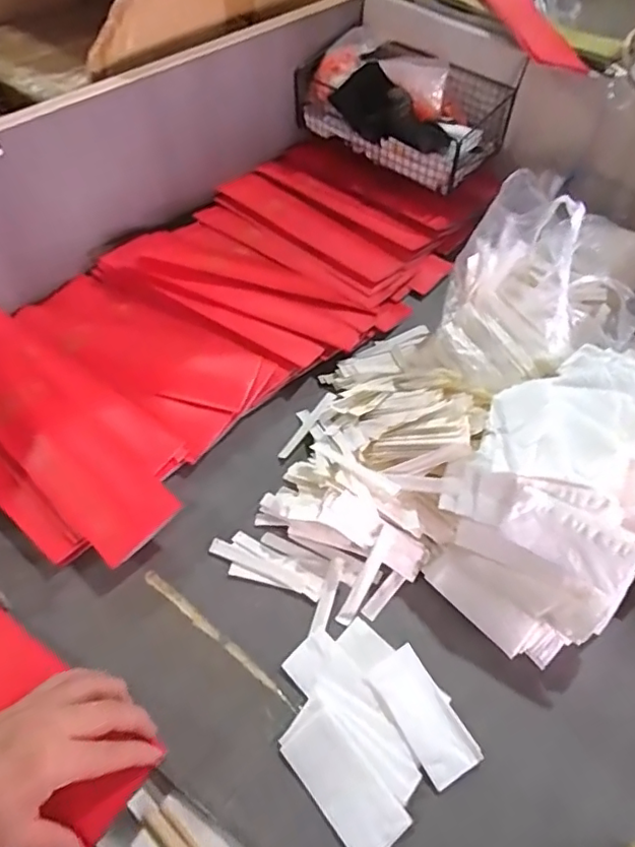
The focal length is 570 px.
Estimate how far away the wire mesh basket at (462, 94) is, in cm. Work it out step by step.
Edge pixels: (298, 70), (498, 149)
Actual size ≈ 30.5 cm
Apparent size = √((498 - 298)² + (149 - 70)²) = 215 px
Depth = focal length × actual size / apparent size = 570 × 30.5 / 215 = 80.9 cm
